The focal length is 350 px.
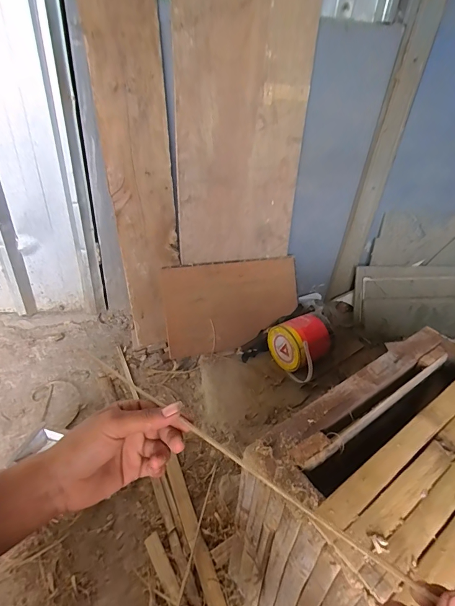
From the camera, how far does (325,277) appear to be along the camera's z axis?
1.376m

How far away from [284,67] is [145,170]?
18.12 inches

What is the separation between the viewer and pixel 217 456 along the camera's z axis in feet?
3.009

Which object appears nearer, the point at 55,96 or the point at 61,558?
the point at 61,558

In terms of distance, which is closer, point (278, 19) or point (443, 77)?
point (278, 19)

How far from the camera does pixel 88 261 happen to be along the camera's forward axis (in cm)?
122.9

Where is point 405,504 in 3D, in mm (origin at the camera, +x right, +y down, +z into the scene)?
(209, 235, 410)

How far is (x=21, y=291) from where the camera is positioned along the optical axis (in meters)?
1.258

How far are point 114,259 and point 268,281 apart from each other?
0.554 metres

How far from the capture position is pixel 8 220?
1.156m

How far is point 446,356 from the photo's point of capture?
2.098 ft

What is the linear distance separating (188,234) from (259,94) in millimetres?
439

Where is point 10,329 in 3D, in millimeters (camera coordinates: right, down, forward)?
(-782, 97, 1265)

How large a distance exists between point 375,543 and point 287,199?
97.8 cm

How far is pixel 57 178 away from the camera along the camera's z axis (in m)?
1.115

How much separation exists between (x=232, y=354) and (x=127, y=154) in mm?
678

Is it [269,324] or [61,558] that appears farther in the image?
[269,324]

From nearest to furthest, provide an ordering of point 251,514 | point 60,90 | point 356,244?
point 251,514 < point 60,90 < point 356,244

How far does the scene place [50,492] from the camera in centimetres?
29.0

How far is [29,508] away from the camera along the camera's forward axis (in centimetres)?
28.6

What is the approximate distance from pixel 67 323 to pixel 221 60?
99.1cm

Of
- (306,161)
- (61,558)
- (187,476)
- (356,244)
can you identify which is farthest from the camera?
(356,244)

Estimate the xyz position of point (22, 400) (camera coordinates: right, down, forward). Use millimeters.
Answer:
(-600, 286, 1027)
